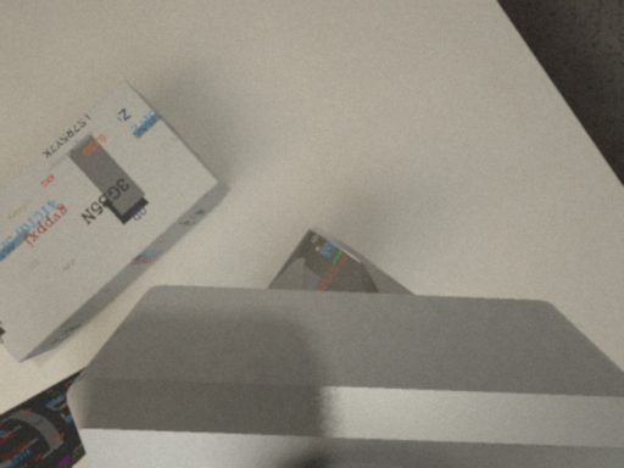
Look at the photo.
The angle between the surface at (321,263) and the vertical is 64 deg.
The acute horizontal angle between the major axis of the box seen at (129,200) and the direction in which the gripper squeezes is 45 deg.
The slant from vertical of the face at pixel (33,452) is 0 deg.
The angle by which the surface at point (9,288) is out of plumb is 90 deg.
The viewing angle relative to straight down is 2 deg.
